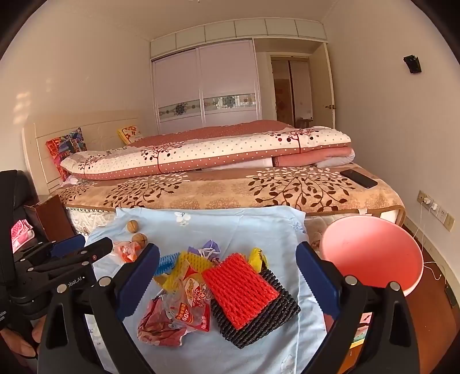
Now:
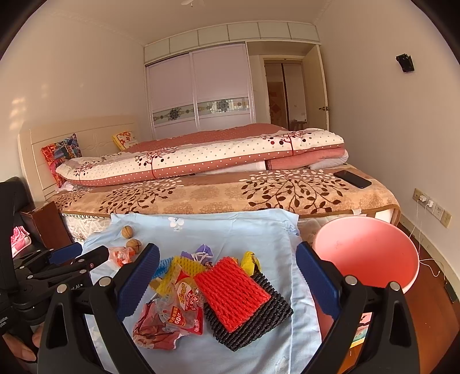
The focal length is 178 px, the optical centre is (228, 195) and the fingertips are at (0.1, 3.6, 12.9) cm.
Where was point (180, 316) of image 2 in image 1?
[187, 313]
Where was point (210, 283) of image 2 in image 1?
[218, 279]
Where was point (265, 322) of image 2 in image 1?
[272, 320]
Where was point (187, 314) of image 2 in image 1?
[194, 310]
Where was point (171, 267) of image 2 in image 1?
[178, 263]
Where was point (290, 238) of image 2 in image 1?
[297, 236]
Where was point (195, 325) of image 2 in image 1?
[202, 322]
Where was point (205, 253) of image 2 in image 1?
[212, 249]
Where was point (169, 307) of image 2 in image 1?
[176, 304]
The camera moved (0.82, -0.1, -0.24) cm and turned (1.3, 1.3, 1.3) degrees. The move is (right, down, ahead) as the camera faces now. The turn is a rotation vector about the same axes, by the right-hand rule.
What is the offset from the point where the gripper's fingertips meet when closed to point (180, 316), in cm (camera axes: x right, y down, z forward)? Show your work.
Same point in image 1: (187, 313)
Lens distortion: too large to triangulate
Depth ≈ 16.3 cm
Right of the camera ≈ -5.5 cm
Down from the camera ≈ 13.9 cm
From the fingertips = (right, down, depth) - fingertips = (-5.5, 13.9, 16.3) - (0.1, 3.6, 12.9) = (-5.6, 10.3, 3.4) cm
If I closed now, would that point be between the fingertips? no
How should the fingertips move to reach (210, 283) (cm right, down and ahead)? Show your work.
Same point in image 1: (218, 279)
Lens distortion: small
Corrected for the turn = (218, 279) rotated by (-1.3, -1.3, -1.3) degrees = (216, 284)
Shift in x = 216 - 210 = 6 px, too small to triangulate
Depth ≈ 20.9 cm
Right of the camera ≈ -2.3 cm
Down from the camera ≈ 11.4 cm
From the fingertips = (right, down, depth) - fingertips = (-2.3, 11.4, 20.9) - (0.1, 3.6, 12.9) = (-2.4, 7.8, 8.0) cm
If I closed now, would that point be between the fingertips? no
